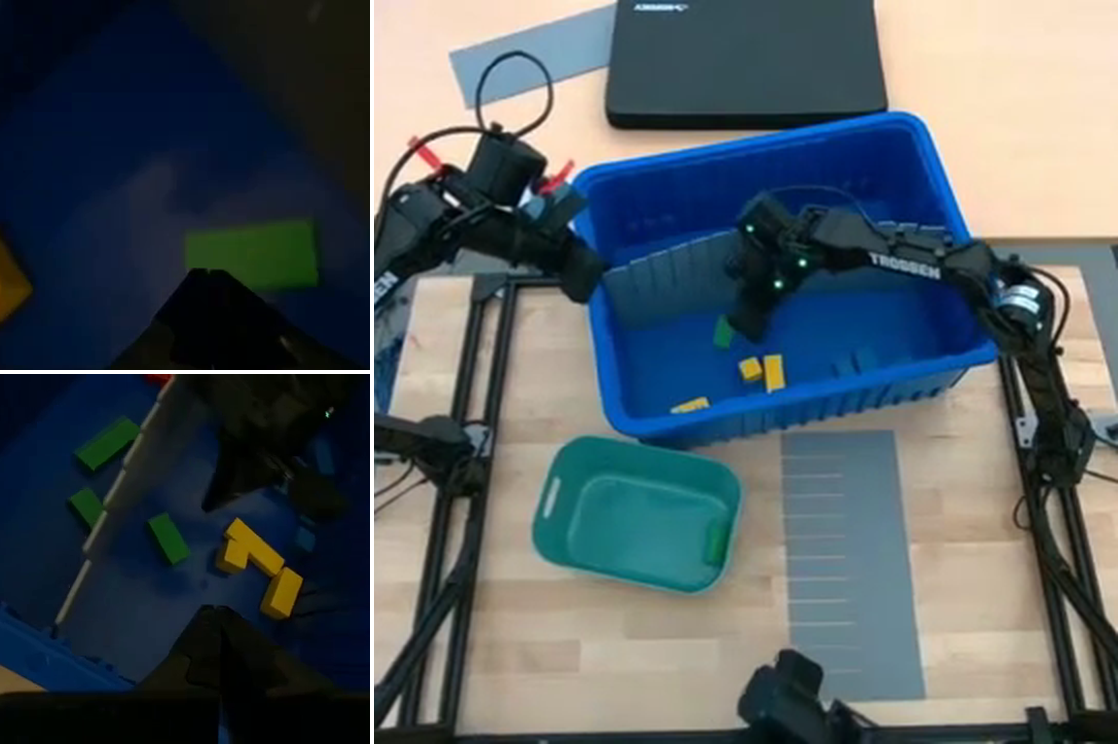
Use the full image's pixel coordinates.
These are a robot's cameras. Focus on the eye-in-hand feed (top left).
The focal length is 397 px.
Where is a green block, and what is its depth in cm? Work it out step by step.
Location: (252, 253)
Opposite edges: (185, 265), (318, 251)
Size in pixels = sqrt((318 - 185)^2 + (265 - 251)^2) = 134 px
Physical size: about 6.1 cm
Depth = focal length * physical size / size in pixels = 397 * 6.1 / 134 = 18.1 cm
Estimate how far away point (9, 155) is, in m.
0.25
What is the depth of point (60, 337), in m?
0.22
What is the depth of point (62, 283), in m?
0.22
